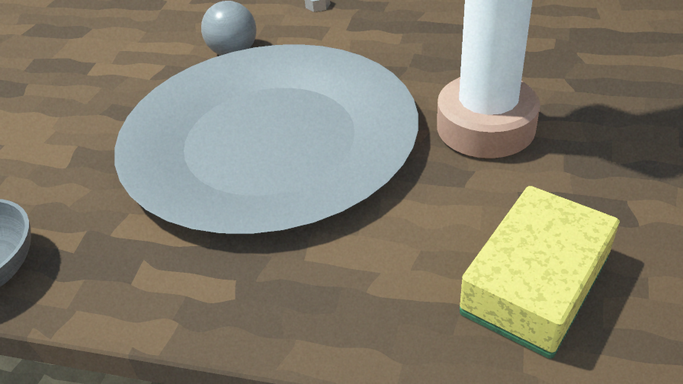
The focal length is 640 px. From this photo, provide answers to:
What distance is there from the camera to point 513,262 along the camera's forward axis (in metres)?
0.40

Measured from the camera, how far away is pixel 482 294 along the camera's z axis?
0.39 m

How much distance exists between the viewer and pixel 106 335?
431mm

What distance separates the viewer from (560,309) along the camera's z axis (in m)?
0.37

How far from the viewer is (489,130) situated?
50.9 cm

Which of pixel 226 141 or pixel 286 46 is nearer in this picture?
pixel 226 141

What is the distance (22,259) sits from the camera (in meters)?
0.46

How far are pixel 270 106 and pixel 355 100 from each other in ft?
0.27

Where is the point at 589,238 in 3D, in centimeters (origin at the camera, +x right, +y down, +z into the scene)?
(15.9, 3.0, 41.0)

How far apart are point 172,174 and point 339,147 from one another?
142mm

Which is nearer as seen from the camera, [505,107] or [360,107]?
[505,107]

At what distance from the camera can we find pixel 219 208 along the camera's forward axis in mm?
497

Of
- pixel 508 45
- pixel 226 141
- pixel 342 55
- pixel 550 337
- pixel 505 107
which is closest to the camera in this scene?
pixel 550 337

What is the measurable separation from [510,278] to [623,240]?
0.12m

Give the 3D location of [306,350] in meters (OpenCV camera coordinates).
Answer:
(-0.022, 0.101, 0.411)

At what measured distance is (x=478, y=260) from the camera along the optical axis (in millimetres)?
404

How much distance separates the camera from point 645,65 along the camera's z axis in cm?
61.3

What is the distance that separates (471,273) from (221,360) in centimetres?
16.8

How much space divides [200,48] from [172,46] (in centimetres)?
3.3

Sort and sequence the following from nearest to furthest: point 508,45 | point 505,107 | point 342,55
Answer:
point 508,45, point 505,107, point 342,55

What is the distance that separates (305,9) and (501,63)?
1.077 feet

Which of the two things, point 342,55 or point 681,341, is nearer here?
point 681,341

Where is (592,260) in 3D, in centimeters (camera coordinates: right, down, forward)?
(15.5, 4.3, 39.7)
